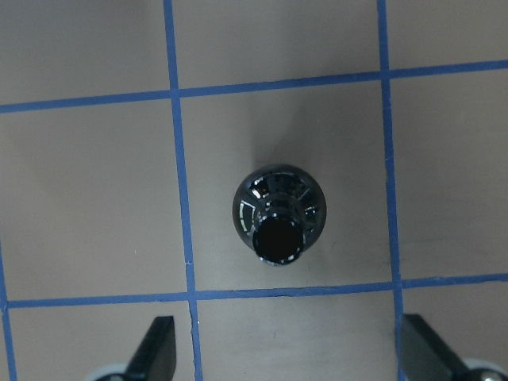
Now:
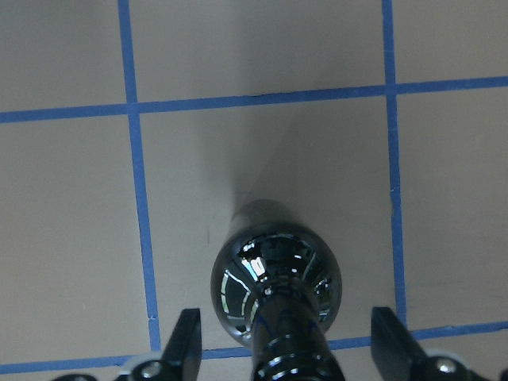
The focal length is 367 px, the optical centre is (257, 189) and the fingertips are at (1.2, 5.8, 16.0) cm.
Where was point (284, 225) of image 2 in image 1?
[288, 167]
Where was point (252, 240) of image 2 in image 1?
[261, 176]
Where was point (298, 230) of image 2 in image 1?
[298, 171]
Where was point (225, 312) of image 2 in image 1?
[245, 231]
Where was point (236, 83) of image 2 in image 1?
[257, 72]
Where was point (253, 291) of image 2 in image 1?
[258, 206]
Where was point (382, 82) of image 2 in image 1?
[377, 68]
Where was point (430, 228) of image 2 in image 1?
[420, 193]
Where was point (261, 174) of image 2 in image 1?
[277, 145]
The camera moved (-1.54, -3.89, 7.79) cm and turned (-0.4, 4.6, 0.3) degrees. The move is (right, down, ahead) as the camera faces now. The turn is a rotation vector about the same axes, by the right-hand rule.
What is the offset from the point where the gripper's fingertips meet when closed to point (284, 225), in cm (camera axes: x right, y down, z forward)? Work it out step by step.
In image 1: (288, 167)
Lens distortion: small
Corrected for the turn = (288, 167) rotated by (0.4, -4.6, -0.3) degrees = (258, 164)
Disparity in y = 164 − 225 = -61 px
Pixels from centre = 164 − 189 = -25 px
Depth = (focal length × move down − pixels from centre × move ahead) / disparity = (367 × (-3.89) − (-25) × 7.79) / (-61) = (-1427.63 − (-194.75)) / (-61) = -1232.88 / (-61) = 20.2 cm
Right of the camera = (x − centre x) × depth / focal length = (284 − 257) × 20.2 / 367 = 1.5 cm
Down from the camera = (y − centre y) × depth / focal length = (225 − 189) × 20.2 / 367 = 2.0 cm
Offset = (right, down, depth) − fingertips = (1.5, 2.0, 20.2) − (1.2, 5.8, 16.0) = (0.3, -3.8, 4.2) cm
Between the fingers? no
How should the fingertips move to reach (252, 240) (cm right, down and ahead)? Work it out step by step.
In image 1: (261, 176)
Lens distortion: small
Corrected for the turn = (261, 176) rotated by (0.4, -4.6, -0.3) degrees = (231, 173)
Disparity in y = 173 − 240 = -67 px
Pixels from centre = 173 − 189 = -16 px
Depth = (focal length × move down − pixels from centre × move ahead) / disparity = (367 × (-3.89) − (-16) × 7.79) / (-67) = (-1427.63 − (-124.64)) / (-67) = -1302.99 / (-67) = 19.4 cm
Right of the camera = (x − centre x) × depth / focal length = (252 − 257) × 19.4 / 367 = -0.3 cm
Down from the camera = (y − centre y) × depth / focal length = (240 − 189) × 19.4 / 367 = 2.7 cm
Offset = (right, down, depth) − fingertips = (-0.3, 2.7, 19.4) − (1.2, 5.8, 16.0) = (-1.5, -3.1, 3.4) cm
Between the fingers? no
